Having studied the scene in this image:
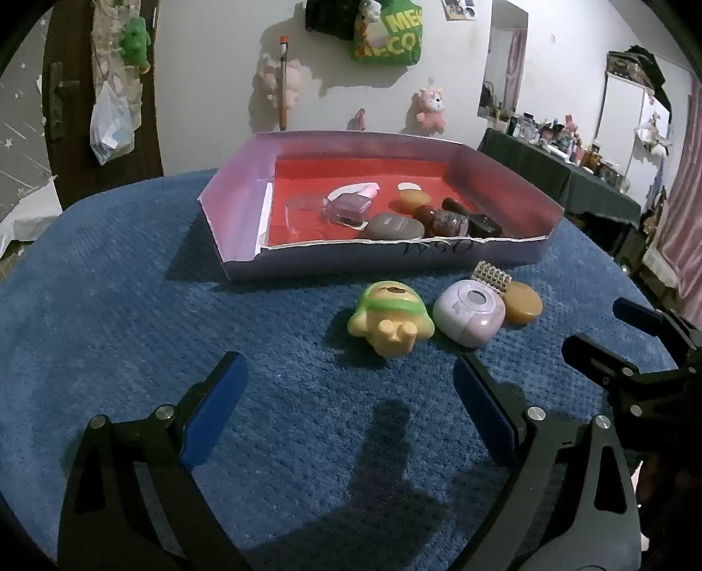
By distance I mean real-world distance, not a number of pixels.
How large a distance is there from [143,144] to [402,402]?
1.43 metres

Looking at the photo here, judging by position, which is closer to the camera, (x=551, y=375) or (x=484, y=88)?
(x=551, y=375)

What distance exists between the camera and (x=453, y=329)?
155mm

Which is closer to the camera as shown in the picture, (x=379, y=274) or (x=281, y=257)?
(x=281, y=257)

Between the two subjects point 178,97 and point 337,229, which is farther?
point 178,97

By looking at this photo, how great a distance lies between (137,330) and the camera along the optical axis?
0.474 ft

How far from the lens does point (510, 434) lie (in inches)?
2.30

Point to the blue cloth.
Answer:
[110,308]

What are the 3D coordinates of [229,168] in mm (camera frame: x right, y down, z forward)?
(-104, -98, 206)

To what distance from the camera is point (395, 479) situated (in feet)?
0.33

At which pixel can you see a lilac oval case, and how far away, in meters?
(468, 312), 0.153 meters

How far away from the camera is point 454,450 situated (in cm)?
11.0

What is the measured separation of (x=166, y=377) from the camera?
12.5 centimetres

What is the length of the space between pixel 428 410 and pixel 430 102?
1.40m

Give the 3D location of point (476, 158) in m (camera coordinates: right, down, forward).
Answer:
(0.185, -0.176, 0.334)

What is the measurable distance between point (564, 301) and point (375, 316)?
20.4 centimetres

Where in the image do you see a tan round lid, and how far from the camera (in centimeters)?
(522, 302), 17.2 centimeters

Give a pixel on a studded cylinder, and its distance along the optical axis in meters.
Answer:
(492, 276), 0.185 meters

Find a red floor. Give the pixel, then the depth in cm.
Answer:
(307, 175), 34.4 cm

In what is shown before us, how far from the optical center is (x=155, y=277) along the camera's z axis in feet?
0.61

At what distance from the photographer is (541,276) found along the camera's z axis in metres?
0.23
